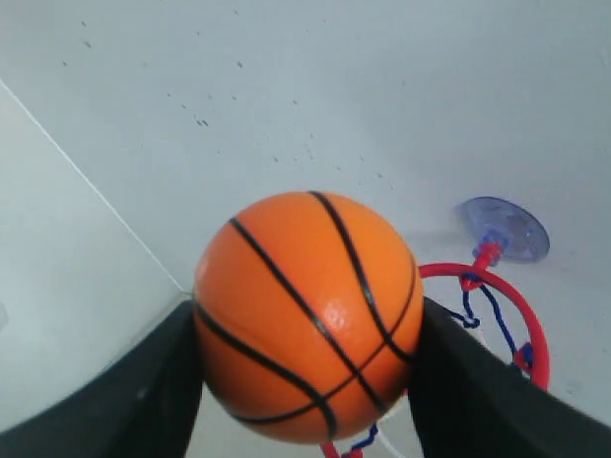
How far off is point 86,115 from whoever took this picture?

about 20.7 inches

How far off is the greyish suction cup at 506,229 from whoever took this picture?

about 8.5 inches

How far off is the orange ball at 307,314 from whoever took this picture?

about 3.6 inches

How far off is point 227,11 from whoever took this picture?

about 9.7 inches

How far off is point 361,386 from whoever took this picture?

about 3.2 inches

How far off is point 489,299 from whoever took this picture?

about 9.8 inches

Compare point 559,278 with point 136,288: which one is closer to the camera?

point 559,278

